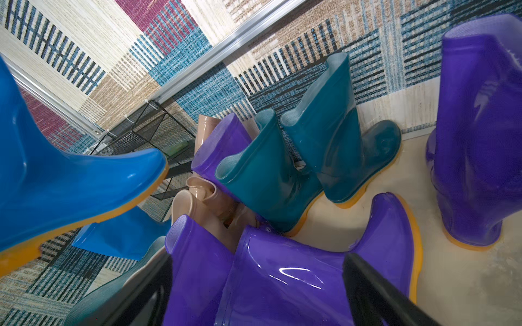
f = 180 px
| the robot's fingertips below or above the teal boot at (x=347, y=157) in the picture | below |
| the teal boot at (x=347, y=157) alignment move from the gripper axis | 17.7cm right and 7.2cm down |
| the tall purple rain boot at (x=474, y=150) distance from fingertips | 26.8cm |
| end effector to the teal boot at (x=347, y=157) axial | 27.3cm |
